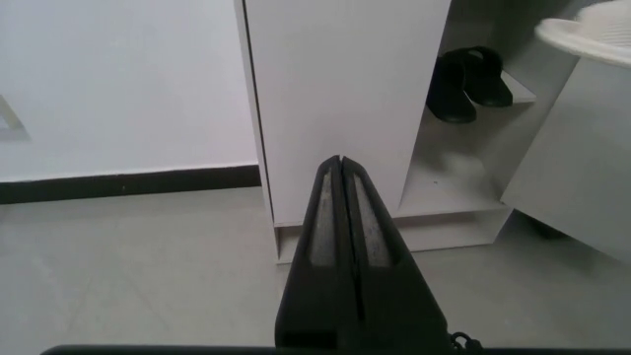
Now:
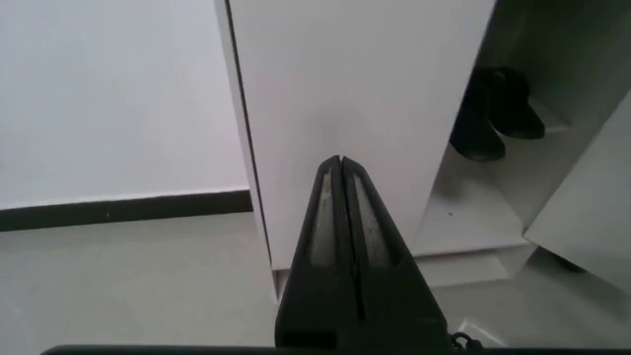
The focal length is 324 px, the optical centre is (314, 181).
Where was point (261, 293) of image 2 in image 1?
[265, 255]
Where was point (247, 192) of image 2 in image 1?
[252, 167]
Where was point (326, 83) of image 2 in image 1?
[323, 48]
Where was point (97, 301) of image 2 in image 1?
[116, 262]
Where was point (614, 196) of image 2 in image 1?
[570, 155]
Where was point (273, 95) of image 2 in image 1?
[280, 58]
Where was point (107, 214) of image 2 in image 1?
[123, 187]
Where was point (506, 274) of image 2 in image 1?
[486, 239]
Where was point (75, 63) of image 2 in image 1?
[102, 44]
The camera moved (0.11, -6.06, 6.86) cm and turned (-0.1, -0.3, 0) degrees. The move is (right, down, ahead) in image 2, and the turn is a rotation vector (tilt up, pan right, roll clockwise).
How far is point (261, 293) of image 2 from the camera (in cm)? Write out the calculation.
Match in image 1: (265, 255)
Lens distortion: small
Corrected for the turn = (265, 255) rotated by (0.1, 0.3, 0) degrees = (267, 254)
Parallax in y = 254 - 293 = -39 px
Pixels from centre = 254 - 181 = 73 px
Depth = (focal length · move down - pixels from centre · move ahead) / parallax = (324 · (-6.06) - 73 · 6.86) / (-39) = (-1963.44 - 500.78) / (-39) = -2464.22 / (-39) = 63.2 cm
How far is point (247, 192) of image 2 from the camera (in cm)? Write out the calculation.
Match in image 1: (252, 167)
Lens distortion: small
Corrected for the turn = (252, 167) rotated by (0.1, 0.3, 0) degrees = (254, 166)
Parallax in y = 166 - 192 = -26 px
Pixels from centre = 166 - 181 = -15 px
Depth = (focal length · move down - pixels from centre · move ahead) / parallax = (324 · (-6.06) - (-15) · 6.86) / (-26) = (-1963.44 - (-102.9)) / (-26) = -1860.54 / (-26) = 71.6 cm
